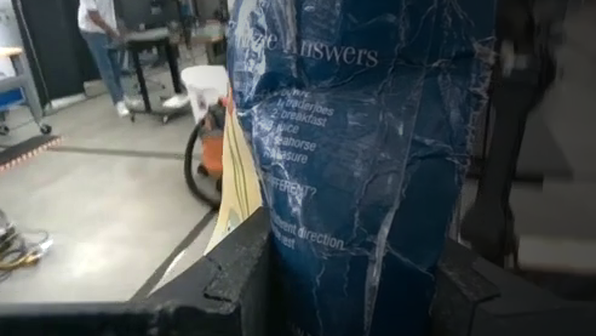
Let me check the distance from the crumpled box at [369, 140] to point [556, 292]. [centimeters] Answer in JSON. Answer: {"value_cm": 81.1}
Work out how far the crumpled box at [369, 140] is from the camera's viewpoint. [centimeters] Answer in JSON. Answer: {"value_cm": 6.8}
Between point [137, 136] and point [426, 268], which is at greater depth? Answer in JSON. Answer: {"value": "point [137, 136]"}
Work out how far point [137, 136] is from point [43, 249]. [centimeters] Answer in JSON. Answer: {"value_cm": 199.9}
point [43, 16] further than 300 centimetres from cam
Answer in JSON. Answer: {"value": true}
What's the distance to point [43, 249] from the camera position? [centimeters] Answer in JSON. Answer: {"value_cm": 248.0}
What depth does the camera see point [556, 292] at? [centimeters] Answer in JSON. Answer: {"value_cm": 70.5}
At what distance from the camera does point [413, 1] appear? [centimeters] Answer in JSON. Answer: {"value_cm": 6.5}
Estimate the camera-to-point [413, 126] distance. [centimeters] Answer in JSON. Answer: {"value_cm": 6.8}
